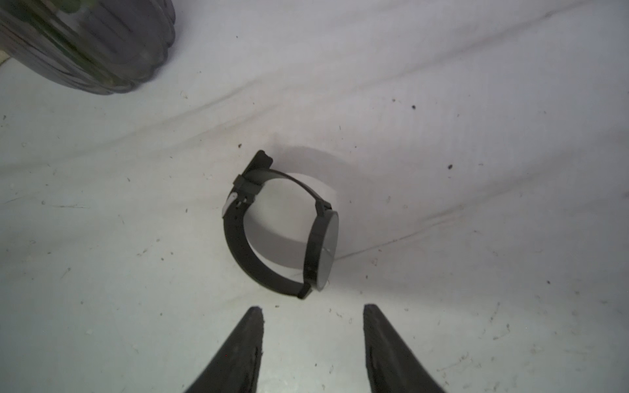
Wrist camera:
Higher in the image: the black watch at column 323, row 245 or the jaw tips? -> In the image, the black watch at column 323, row 245 appears higher than the jaw tips.
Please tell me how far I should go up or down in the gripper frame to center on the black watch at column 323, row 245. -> 19 mm up in the wrist view.
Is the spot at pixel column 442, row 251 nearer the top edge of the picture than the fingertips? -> Yes.
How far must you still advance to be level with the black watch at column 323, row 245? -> I'd say 22 mm.
